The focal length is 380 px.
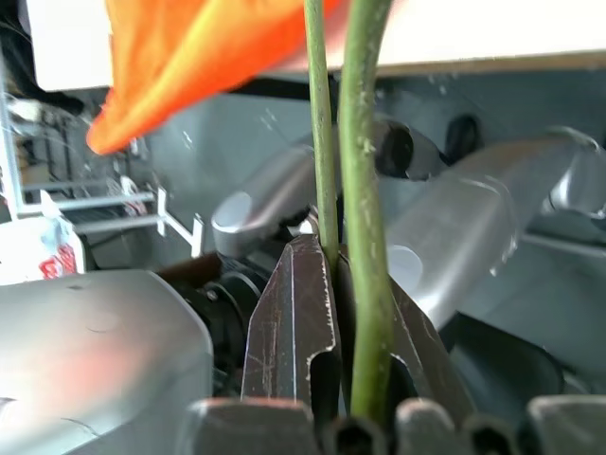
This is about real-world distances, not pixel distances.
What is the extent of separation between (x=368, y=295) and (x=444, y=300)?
0.808 feet

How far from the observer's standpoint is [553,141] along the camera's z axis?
1.281ft

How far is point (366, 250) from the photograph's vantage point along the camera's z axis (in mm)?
60

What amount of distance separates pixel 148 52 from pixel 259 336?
10.94 inches

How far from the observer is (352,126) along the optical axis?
0.190 ft

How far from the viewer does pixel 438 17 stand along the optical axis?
162 millimetres

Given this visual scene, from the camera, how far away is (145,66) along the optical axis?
27.6 cm

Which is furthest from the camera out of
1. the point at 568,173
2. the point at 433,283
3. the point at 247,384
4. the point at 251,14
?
the point at 568,173

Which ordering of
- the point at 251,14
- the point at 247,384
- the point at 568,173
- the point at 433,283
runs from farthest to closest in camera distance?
the point at 568,173 > the point at 433,283 > the point at 251,14 > the point at 247,384

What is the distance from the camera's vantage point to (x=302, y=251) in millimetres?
78

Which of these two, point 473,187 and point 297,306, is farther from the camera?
point 473,187

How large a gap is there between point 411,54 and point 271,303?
155mm

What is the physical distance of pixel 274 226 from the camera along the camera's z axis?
43.6 centimetres

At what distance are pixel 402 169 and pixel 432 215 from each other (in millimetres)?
255

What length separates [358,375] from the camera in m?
0.061

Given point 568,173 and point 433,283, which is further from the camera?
point 568,173

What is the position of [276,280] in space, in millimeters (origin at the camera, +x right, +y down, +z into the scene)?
(-4, 10, 73)

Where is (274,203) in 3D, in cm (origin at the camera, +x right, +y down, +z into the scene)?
(-2.7, -2.8, 43.7)

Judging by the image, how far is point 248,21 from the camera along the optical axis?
7.92 inches

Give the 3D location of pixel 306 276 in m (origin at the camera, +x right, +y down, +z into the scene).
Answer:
(0.002, 0.009, 0.070)

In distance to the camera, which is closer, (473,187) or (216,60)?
(216,60)

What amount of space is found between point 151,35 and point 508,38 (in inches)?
9.35
